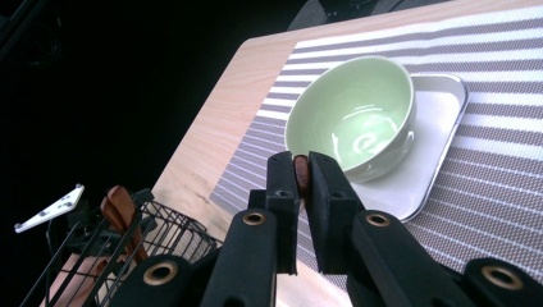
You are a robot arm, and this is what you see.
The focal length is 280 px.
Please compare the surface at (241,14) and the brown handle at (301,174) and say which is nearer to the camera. the brown handle at (301,174)
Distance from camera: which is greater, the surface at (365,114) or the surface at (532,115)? the surface at (365,114)
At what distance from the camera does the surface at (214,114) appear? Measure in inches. approximately 22.1 inches
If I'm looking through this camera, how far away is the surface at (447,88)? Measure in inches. approximately 10.2 inches
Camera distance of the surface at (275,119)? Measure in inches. approximately 16.6 inches
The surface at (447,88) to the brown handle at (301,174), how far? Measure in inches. approximately 9.0 inches
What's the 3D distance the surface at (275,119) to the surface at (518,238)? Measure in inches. approximately 11.9 inches
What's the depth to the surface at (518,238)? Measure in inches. approximately 7.3 inches
